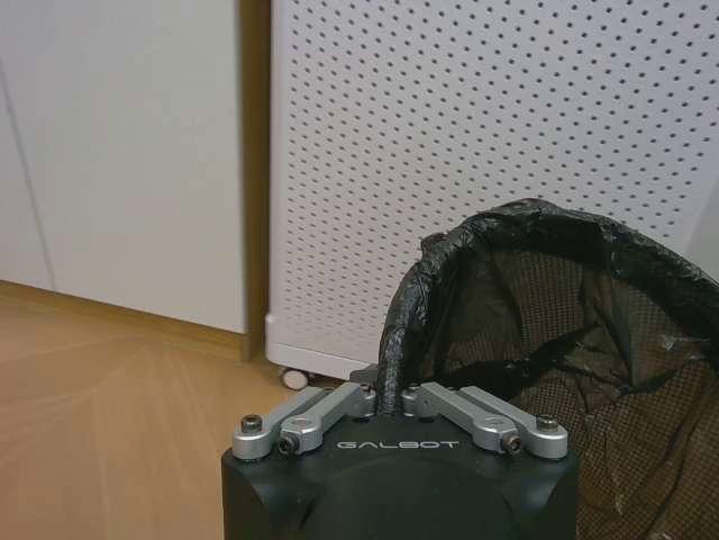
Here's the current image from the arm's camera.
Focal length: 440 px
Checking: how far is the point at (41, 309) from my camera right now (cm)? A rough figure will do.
about 92 centimetres
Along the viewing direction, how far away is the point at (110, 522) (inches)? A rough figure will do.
about 21 inches
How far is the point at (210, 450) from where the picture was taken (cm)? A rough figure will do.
about 65 centimetres
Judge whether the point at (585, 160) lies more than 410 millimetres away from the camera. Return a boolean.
true
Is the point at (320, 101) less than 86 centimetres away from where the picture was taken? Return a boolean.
true
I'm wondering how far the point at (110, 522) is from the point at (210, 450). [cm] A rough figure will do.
about 15 centimetres
